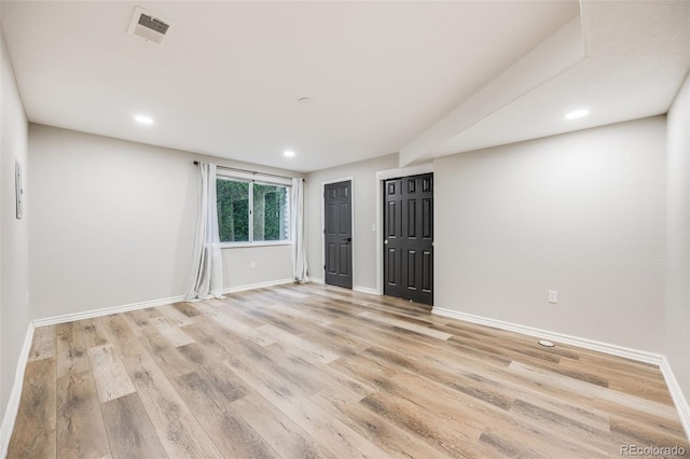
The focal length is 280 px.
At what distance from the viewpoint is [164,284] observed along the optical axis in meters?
4.26

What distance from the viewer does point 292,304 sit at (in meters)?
4.28

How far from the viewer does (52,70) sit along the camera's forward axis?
2.15 metres

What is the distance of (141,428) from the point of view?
1671mm

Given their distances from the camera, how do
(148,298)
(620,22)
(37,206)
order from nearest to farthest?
(620,22) < (37,206) < (148,298)

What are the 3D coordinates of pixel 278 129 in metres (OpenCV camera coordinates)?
(-0.80, -1.21, 3.45)

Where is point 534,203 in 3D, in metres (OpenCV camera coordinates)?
(2.02, -0.28, 3.04)

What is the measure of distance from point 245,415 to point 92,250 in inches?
132

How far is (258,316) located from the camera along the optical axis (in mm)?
3734

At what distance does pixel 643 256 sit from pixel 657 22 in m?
2.08

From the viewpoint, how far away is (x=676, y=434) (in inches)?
63.7

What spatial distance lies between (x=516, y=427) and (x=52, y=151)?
5.26m

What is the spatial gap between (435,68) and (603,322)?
275 cm

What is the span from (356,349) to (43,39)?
3227 mm

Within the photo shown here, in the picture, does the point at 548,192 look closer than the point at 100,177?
Yes

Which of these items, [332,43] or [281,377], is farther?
[281,377]

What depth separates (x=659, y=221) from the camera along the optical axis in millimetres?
2416

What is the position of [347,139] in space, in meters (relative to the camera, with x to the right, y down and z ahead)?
(0.04, -1.22, 3.86)

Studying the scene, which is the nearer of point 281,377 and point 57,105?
point 281,377

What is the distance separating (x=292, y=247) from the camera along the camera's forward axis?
5.96 metres

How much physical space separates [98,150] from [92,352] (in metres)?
2.58

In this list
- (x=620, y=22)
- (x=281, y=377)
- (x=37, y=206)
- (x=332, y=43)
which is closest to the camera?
(x=620, y=22)

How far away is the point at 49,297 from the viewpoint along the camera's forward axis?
3.38m
